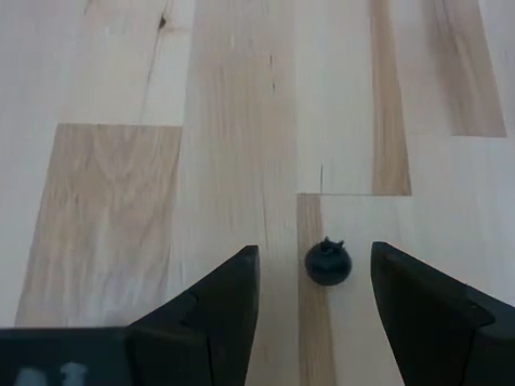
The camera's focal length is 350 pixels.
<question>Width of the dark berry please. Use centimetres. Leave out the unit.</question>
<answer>1.5</answer>
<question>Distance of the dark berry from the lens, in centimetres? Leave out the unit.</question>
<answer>11.4</answer>
